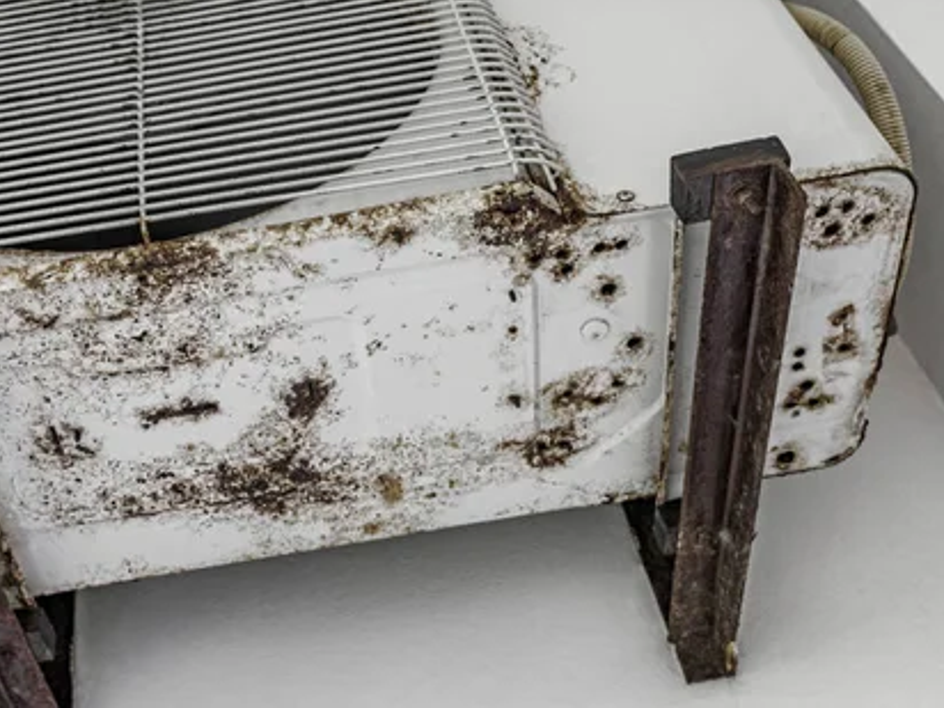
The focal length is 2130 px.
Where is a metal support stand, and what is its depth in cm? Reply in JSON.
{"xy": [727, 395], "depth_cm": 136.5}
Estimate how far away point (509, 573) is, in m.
1.620
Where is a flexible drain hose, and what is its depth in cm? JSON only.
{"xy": [860, 76], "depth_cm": 154.6}
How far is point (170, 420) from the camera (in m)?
1.382
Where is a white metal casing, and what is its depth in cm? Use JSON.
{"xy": [376, 294], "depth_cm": 133.7}
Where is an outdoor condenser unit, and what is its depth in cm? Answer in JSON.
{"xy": [292, 239], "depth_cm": 130.9}
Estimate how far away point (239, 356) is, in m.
1.353
